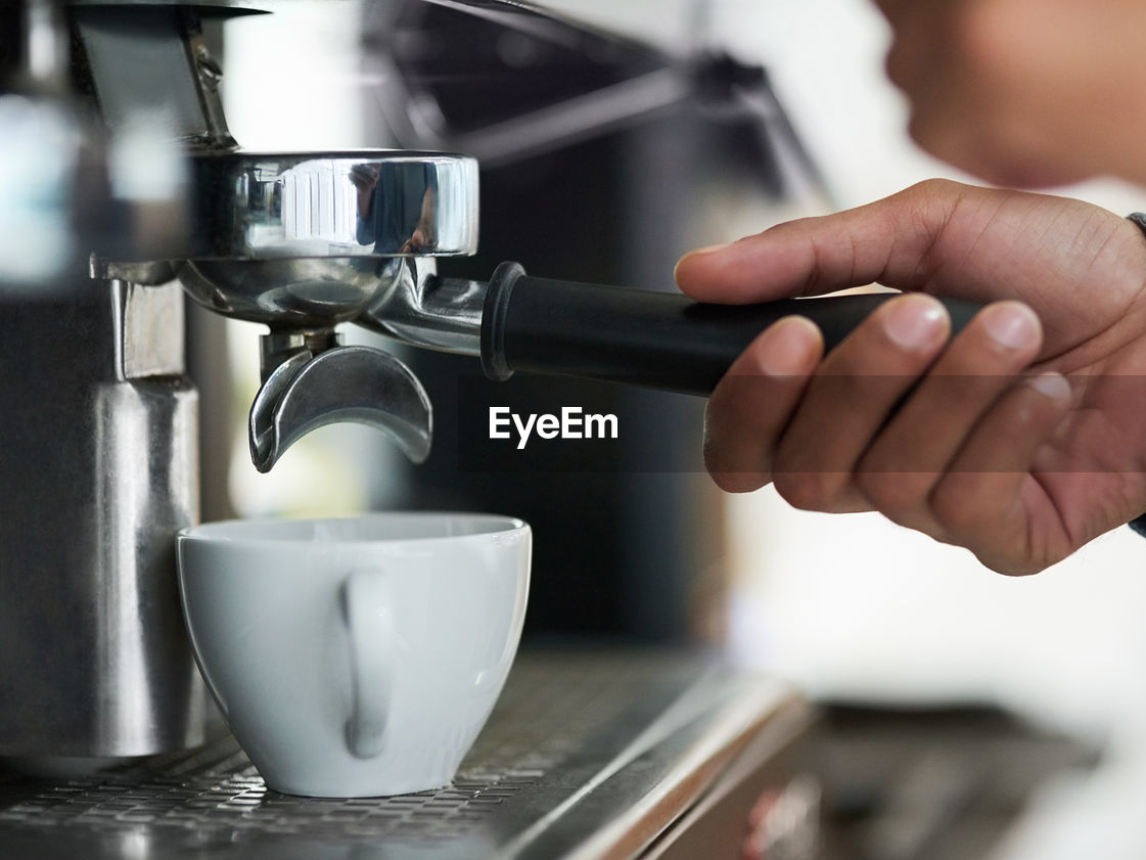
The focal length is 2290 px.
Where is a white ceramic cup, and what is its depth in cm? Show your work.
Location: (355, 641)
Edge pixels: (195, 649), (519, 631)
Span in the image = sqrt((519 - 195)^2 + (649 - 631)^2) = 324 px
Actual span: about 8.0 cm
Distance from the camera = focal length * actual span / span in the image = 2290 * 8.0 / 324 = 56.5 cm
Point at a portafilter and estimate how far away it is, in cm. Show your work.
Location: (400, 295)
Edge pixels: (111, 268), (956, 327)
Span in the image = sqrt((956 - 111)^2 + (327 - 268)^2) = 847 px
Actual span: about 19.9 cm
Distance from the camera = focal length * actual span / span in the image = 2290 * 19.9 / 847 = 53.8 cm
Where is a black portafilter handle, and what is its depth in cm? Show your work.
Location: (643, 328)
Edge pixels: (482, 332), (976, 309)
Span in the image = sqrt((976 - 482)^2 + (332 - 309)^2) = 495 px
Actual span: about 11.3 cm
Distance from the camera = focal length * actual span / span in the image = 2290 * 11.3 / 495 = 52.3 cm
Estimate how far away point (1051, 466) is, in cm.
63.3
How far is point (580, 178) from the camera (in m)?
0.696
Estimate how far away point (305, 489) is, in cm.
72.8
